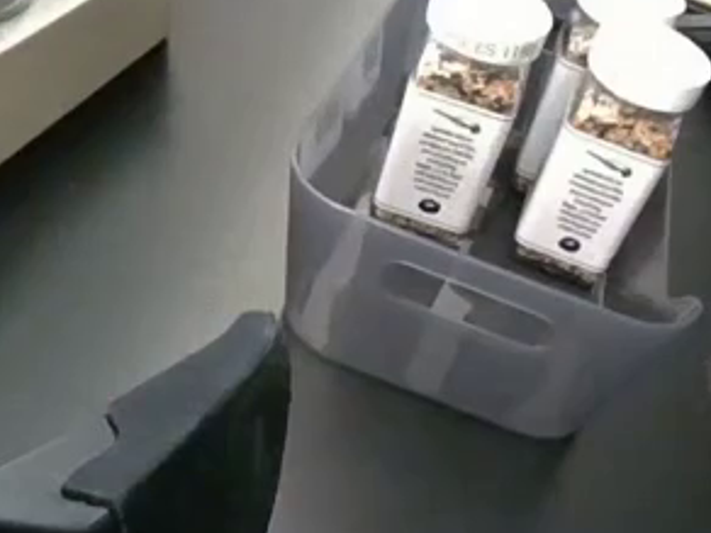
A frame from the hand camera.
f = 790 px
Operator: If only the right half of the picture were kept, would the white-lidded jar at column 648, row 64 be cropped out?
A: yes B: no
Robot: B: no
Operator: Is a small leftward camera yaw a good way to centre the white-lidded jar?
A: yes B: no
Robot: B: no
